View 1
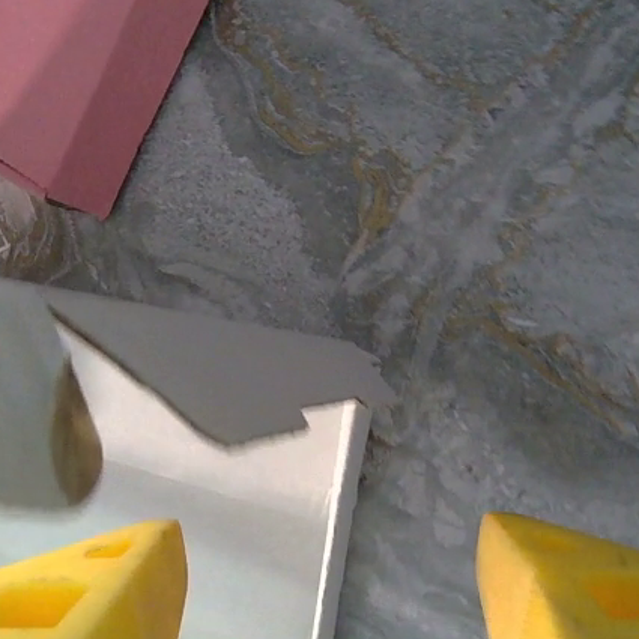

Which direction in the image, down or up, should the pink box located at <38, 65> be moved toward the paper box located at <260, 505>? down
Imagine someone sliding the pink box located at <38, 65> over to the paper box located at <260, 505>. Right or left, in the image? right
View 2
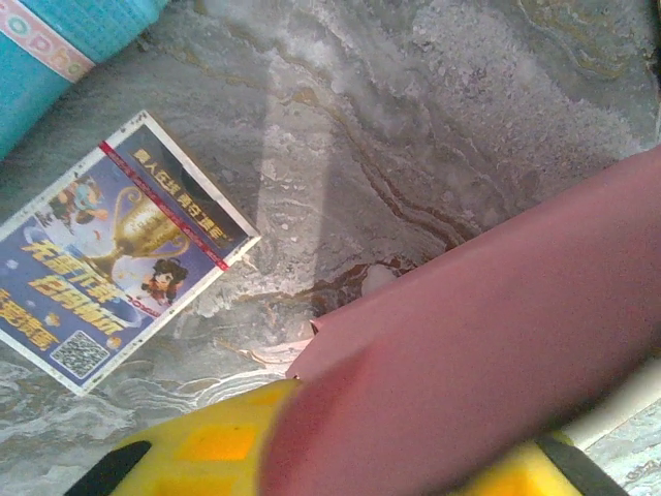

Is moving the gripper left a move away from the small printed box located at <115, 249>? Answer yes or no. no
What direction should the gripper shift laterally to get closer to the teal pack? left
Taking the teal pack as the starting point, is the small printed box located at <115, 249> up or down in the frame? down
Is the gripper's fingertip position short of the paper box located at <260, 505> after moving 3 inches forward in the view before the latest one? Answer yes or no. yes
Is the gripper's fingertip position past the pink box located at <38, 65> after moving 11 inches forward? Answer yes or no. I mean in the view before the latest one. yes
